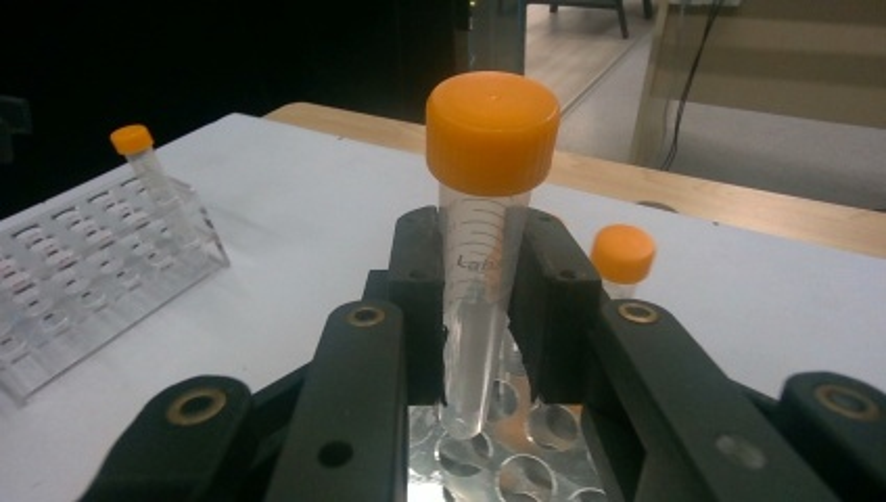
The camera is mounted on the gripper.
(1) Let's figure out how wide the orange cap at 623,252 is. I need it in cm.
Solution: 2.0
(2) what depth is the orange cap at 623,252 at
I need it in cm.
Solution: 15.6
